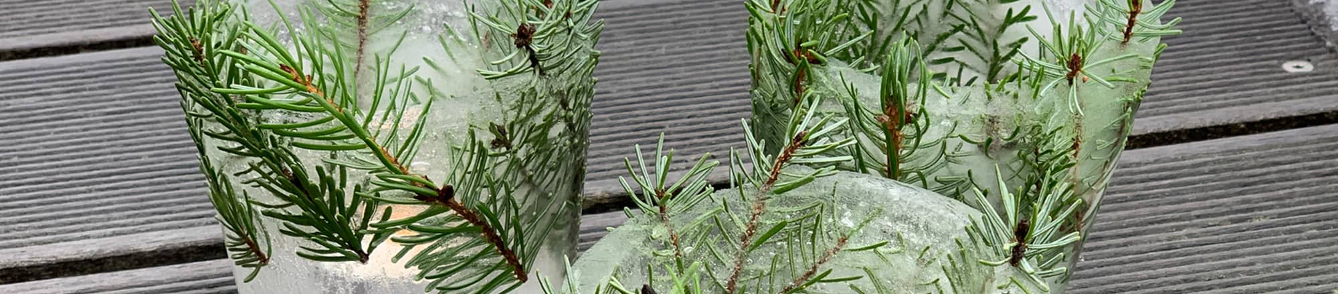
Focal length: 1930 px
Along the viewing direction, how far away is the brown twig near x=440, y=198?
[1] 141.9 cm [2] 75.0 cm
2
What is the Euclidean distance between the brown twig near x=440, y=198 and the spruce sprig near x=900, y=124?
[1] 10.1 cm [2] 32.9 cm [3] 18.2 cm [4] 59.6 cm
3
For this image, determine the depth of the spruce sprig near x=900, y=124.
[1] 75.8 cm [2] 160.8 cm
1
